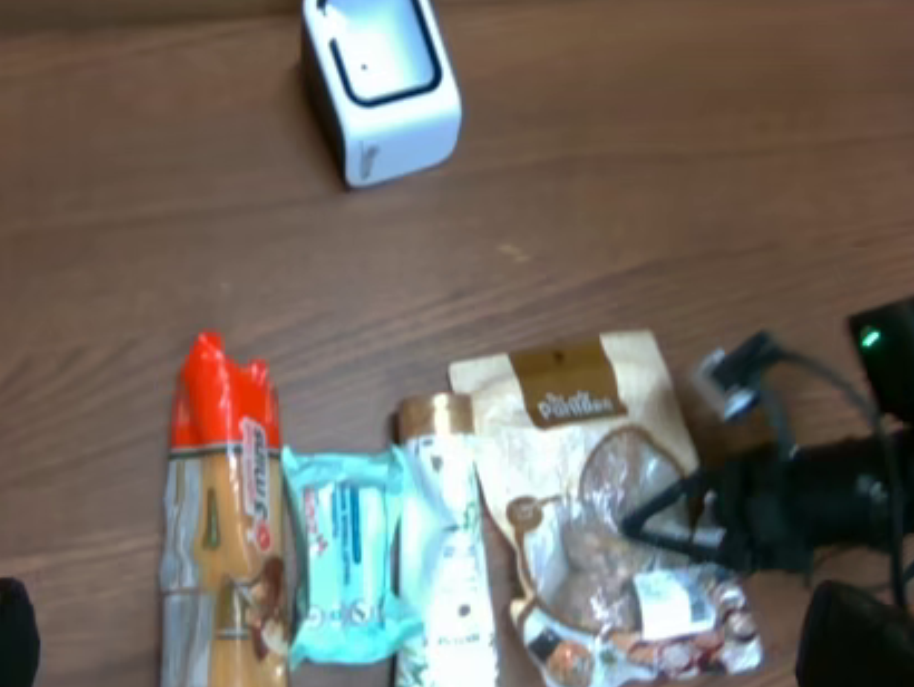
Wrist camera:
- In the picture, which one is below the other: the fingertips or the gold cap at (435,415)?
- the fingertips
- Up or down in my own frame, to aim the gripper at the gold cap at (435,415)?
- down
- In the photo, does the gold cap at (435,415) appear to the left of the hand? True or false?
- false
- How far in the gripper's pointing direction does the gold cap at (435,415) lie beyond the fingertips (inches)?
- 12.4 in
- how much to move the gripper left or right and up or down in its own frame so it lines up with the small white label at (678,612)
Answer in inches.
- 7.1 in right / 11.2 in down
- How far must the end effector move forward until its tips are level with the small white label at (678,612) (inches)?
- 11.3 in
